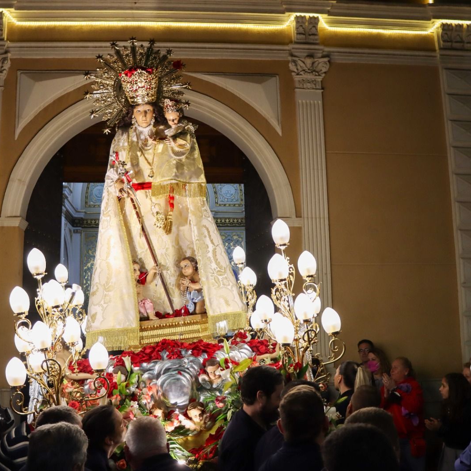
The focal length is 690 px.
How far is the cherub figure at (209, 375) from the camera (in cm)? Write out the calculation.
Edge pixels: (211, 358), (211, 389)
Real size ≈ 20.3 cm
Size in pixels = 389 - 358 = 31 px
Distance = focal length · real size / size in pixels = 690 · 20.3 / 31 = 451.8 cm
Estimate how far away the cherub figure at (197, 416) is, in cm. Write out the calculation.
Edge pixels: (180, 420), (211, 421)
Real size ≈ 19.2 cm
Size in pixels = √((211 - 180)² + (421 - 420)²) = 31 px
Distance = focal length · real size / size in pixels = 690 · 19.2 / 31 = 427.4 cm
